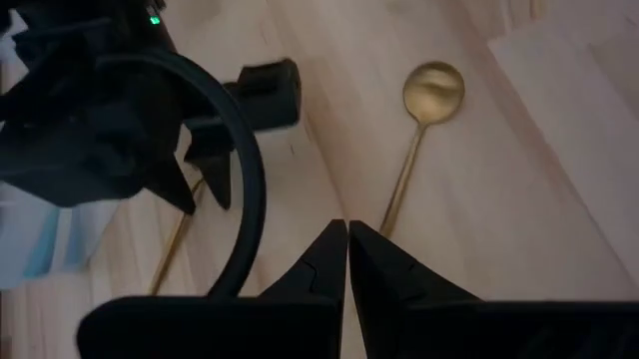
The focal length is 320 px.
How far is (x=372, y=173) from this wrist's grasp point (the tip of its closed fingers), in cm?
13.0

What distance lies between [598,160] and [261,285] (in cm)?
23.6

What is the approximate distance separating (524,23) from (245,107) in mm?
199

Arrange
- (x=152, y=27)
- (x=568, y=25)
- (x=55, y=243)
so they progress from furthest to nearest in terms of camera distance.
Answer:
(x=55, y=243), (x=568, y=25), (x=152, y=27)

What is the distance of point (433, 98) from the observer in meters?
0.216

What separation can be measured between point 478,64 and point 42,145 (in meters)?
0.248

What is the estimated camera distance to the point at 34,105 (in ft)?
0.426

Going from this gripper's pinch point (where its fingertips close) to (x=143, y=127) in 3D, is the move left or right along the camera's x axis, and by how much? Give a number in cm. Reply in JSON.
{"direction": "left", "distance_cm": 8.3}

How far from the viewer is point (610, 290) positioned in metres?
0.176

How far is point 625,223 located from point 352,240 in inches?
7.22

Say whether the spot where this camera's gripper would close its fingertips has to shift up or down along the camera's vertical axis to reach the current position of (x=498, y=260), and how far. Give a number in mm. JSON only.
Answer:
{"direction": "down", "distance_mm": 29}

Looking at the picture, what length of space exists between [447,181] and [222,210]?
178 millimetres

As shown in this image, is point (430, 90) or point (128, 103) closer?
point (128, 103)

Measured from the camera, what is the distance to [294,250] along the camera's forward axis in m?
0.243

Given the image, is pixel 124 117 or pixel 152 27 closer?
pixel 124 117

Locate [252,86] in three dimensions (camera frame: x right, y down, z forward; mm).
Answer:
(-37, -51, 170)

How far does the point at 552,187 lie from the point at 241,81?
19.4cm

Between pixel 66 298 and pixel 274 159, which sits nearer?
pixel 274 159

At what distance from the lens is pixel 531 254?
0.628 ft

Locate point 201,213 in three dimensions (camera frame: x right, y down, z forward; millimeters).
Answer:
(-104, 27, 278)

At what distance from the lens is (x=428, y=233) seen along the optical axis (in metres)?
0.213

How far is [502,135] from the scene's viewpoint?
210 millimetres

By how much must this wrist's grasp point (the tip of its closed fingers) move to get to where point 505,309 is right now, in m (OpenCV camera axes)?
(0.010, -0.005, -0.075)

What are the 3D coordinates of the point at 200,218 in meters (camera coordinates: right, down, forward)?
(-0.104, 0.031, 0.277)

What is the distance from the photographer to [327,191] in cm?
24.3

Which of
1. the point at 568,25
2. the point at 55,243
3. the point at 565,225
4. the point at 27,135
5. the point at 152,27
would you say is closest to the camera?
the point at 27,135

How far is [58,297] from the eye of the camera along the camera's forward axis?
31.6 cm
